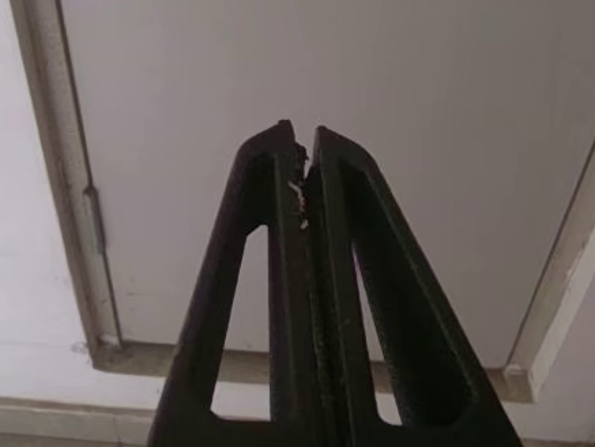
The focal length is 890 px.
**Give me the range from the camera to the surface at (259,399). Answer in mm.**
1177 millimeters.

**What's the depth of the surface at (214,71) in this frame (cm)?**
81.7 centimeters.

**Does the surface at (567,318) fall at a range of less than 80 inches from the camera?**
Yes.

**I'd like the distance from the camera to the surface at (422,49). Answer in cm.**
79.1 centimeters.

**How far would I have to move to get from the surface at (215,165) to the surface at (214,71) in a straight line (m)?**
0.119 meters.

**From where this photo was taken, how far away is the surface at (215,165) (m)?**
0.904 meters.

